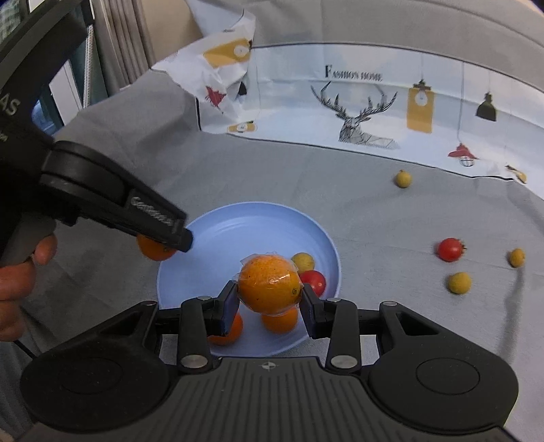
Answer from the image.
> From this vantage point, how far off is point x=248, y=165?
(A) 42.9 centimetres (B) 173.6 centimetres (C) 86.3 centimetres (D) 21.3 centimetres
(A)
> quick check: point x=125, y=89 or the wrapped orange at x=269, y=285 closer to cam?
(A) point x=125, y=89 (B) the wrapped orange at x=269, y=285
(B)
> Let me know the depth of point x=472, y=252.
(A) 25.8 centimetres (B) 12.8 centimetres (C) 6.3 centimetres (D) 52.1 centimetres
(A)
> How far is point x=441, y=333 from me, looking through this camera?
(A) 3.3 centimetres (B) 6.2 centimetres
(B)
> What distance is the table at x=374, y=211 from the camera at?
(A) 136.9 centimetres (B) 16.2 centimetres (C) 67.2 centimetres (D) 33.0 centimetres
(D)
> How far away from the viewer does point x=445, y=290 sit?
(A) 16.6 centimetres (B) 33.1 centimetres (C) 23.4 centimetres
(C)
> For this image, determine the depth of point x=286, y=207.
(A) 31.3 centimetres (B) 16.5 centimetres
(A)
